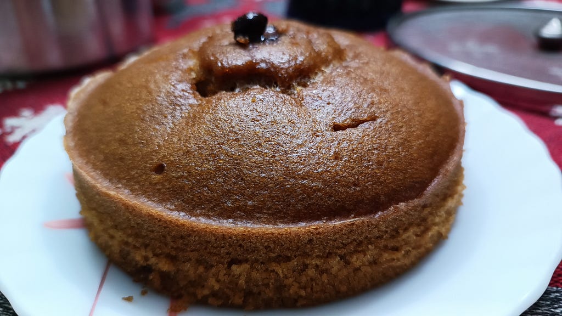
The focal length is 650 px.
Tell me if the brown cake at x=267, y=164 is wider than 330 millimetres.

No

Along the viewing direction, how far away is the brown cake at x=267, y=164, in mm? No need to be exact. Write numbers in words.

Two hundred seventy-seven millimetres

